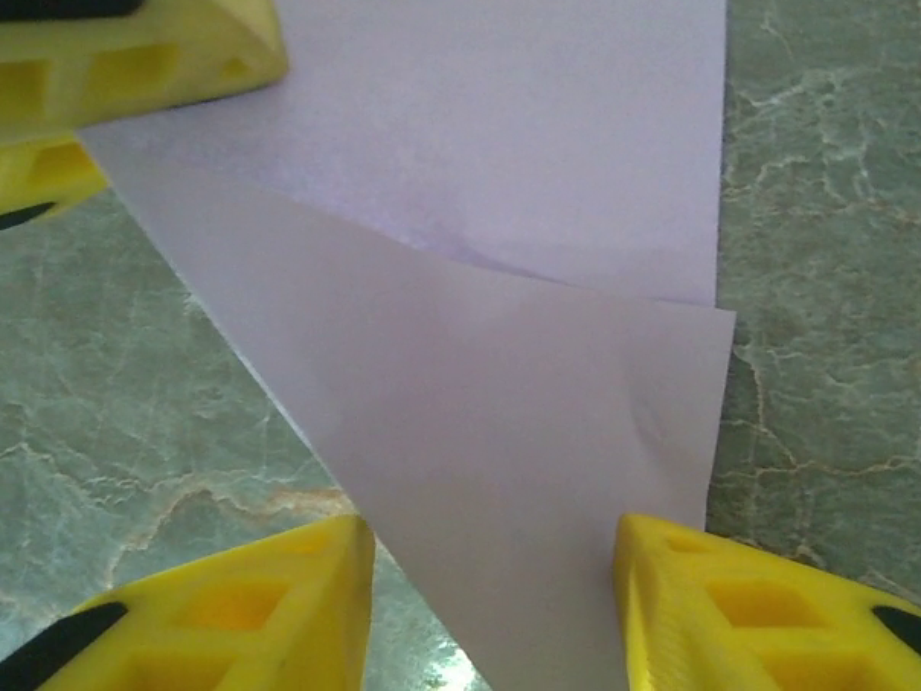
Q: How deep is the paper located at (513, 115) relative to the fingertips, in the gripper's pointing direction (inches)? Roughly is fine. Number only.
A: 2
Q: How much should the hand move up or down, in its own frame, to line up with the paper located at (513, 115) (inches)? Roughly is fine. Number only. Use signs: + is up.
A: 2
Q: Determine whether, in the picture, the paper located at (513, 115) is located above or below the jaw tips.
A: above
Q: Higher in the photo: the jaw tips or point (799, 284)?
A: point (799, 284)
